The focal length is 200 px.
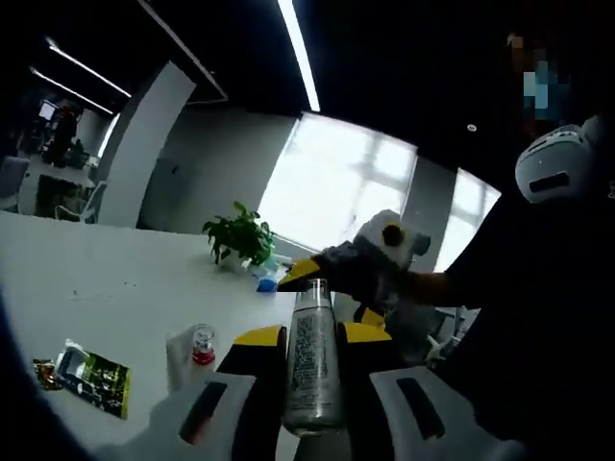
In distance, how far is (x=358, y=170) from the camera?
2530mm

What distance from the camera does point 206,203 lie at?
2.717 meters

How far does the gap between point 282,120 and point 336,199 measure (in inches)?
57.27

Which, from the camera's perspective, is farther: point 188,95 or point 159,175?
point 159,175

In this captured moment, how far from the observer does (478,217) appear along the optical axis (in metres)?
2.204

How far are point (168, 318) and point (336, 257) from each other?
0.496 meters

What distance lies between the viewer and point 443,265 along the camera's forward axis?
223.9 centimetres

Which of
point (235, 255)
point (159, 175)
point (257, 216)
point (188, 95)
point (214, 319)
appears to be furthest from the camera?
point (159, 175)

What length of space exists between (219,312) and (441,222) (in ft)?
8.749

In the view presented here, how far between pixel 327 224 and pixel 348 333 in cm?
246.3

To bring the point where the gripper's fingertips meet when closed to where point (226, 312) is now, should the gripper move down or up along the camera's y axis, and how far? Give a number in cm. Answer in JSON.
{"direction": "down", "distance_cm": 22.4}

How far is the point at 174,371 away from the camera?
16.0 centimetres

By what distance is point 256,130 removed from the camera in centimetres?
273.0

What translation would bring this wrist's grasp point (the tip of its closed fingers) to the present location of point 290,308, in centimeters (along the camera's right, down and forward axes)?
(-8.9, 29.9, 72.9)

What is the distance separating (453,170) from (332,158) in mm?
1764

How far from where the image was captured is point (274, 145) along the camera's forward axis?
8.799 feet

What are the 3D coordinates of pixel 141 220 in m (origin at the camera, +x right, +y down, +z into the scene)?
(-3.186, -0.182, 2.835)

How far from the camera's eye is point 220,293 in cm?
71.7

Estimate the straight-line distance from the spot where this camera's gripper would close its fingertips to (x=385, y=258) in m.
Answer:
0.137

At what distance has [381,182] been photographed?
8.121ft

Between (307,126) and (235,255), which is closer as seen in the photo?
(235,255)

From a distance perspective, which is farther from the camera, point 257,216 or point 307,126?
point 307,126

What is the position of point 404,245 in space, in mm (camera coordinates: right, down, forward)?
(107, 18, 216)

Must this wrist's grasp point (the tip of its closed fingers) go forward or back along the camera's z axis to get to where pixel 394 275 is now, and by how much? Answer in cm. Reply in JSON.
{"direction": "forward", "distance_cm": 9.5}

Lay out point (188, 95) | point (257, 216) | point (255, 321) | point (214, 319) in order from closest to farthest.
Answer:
point (214, 319) → point (255, 321) → point (257, 216) → point (188, 95)

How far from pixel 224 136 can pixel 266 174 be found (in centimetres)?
106.3

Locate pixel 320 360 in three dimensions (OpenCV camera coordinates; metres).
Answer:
(0.004, 0.058, 0.077)
